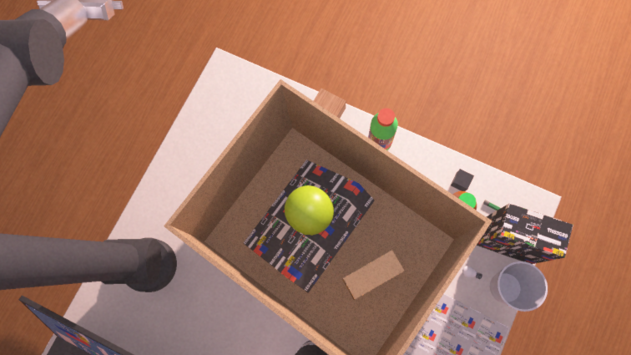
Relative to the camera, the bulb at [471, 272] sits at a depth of 96.0 cm.
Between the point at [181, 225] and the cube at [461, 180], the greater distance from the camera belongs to the cube at [461, 180].
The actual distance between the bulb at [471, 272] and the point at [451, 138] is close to 78.7 cm.
